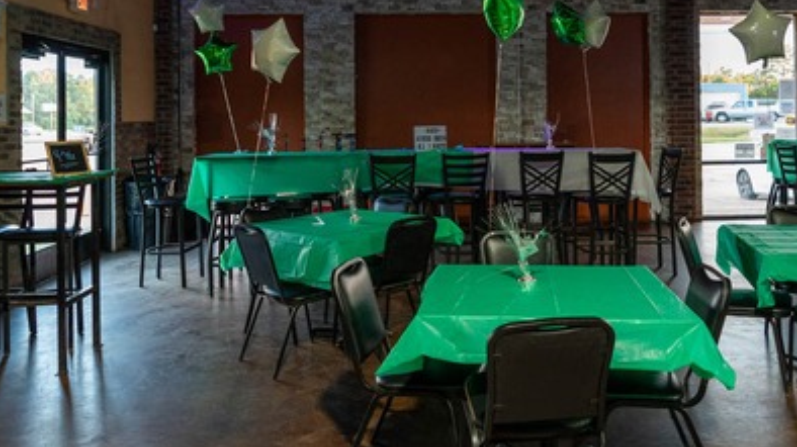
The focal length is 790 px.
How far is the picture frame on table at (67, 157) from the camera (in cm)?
477.3
